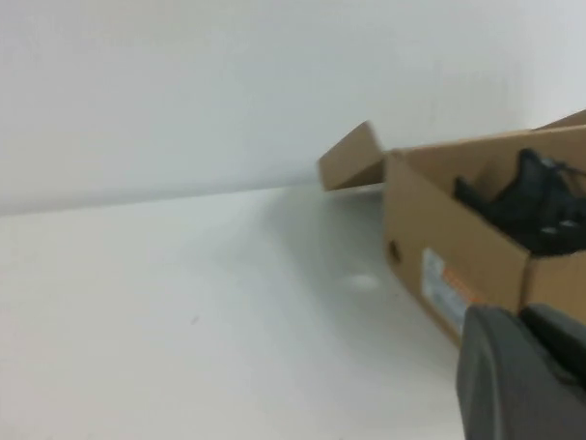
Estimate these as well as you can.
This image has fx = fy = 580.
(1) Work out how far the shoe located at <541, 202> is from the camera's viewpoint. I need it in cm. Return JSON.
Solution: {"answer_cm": 55.4}
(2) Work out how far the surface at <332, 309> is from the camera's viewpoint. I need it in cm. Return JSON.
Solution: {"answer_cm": 54.4}
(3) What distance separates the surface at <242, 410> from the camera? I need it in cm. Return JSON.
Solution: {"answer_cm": 43.4}
